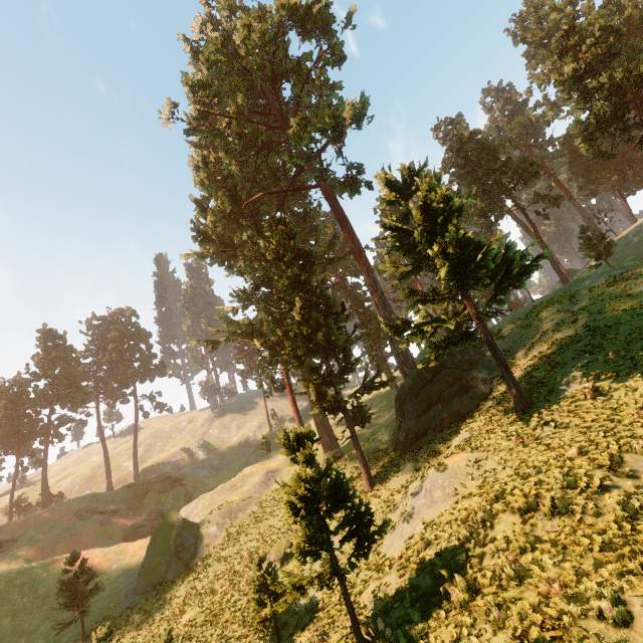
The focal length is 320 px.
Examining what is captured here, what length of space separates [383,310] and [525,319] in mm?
13285

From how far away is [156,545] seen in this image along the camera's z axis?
28812 millimetres

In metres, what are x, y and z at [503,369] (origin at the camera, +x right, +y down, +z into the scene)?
(9.69, 2.54, 17.08)

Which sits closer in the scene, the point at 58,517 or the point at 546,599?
the point at 546,599

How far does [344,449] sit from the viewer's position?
38.7m

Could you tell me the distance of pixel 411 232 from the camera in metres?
19.8

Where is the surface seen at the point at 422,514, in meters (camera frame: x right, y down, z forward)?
(4.42, 8.46, 14.07)

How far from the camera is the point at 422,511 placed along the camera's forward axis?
46.5ft

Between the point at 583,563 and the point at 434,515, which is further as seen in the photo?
the point at 434,515

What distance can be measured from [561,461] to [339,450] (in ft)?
91.5

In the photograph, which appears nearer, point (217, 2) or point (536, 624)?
point (536, 624)

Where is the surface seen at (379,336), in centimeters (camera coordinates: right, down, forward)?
(846, 213, 4706)

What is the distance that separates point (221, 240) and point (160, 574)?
1387 inches

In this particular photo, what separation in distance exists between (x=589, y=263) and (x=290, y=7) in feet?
153

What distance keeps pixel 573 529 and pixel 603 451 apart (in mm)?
3821

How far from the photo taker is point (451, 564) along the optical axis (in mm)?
9484

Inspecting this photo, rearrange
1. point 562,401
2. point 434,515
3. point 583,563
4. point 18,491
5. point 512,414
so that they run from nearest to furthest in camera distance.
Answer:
point 583,563 < point 434,515 < point 562,401 < point 512,414 < point 18,491

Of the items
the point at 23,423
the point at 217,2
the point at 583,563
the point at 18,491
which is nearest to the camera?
the point at 583,563

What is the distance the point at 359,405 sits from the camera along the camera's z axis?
28.4 m

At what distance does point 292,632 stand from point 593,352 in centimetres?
2046

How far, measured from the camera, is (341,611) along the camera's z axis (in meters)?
13.1

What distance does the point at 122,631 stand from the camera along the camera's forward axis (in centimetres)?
2225

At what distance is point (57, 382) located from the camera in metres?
54.7
